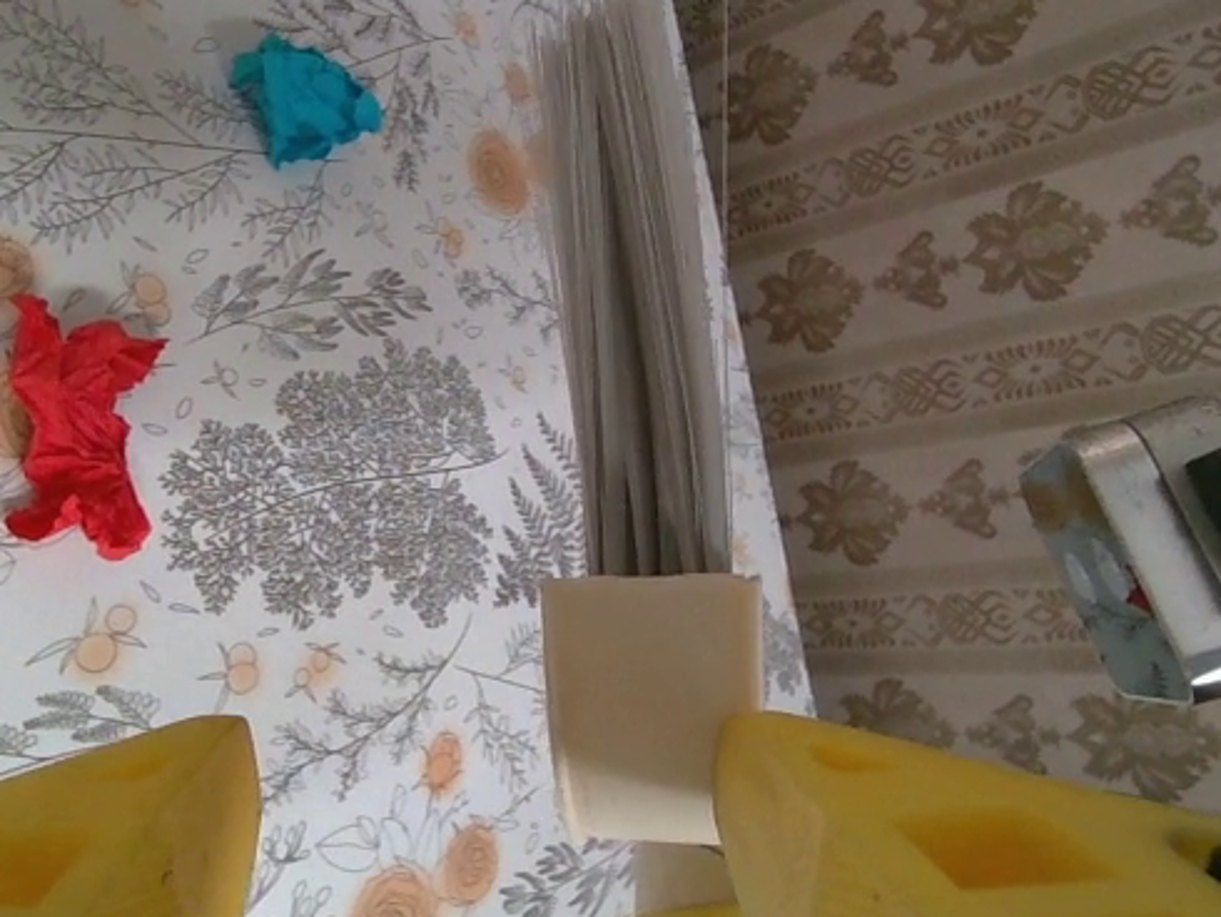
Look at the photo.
- Does the right side of the frame lie nearer to the red scrap located at <80, 424> than the left side does?
- no
- If the image is rotated 180 degrees, which side of the red scrap located at <80, 424> does the blue scrap located at <305, 100> end up on: left or right?
- left
